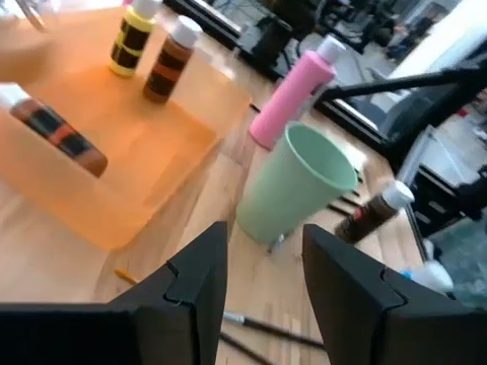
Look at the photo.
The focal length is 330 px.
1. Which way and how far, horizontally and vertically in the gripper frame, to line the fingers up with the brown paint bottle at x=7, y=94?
18.7cm to the left, 3.5cm up
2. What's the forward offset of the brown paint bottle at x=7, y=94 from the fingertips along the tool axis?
16.5cm
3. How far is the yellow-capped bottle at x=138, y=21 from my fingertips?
33.6cm
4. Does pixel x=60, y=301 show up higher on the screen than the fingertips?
no
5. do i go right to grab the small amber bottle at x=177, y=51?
no
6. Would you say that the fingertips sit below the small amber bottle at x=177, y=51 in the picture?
yes
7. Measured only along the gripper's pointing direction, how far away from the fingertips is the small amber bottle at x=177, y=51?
29.3cm
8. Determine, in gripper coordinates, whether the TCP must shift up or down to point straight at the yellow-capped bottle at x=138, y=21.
up
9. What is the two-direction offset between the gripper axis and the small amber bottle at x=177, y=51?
7.4cm to the left, 7.1cm up
